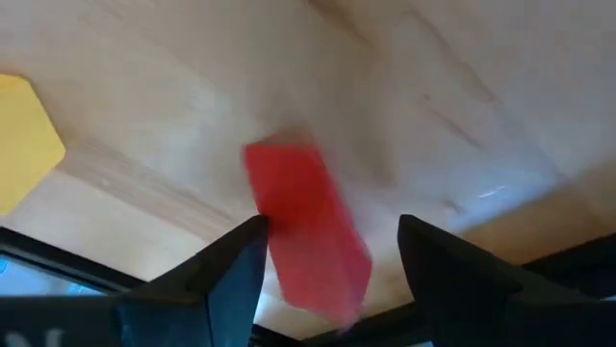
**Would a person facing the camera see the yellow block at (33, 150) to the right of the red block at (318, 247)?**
Yes

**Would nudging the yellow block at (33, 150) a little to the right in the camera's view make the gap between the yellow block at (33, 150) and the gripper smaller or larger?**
Smaller

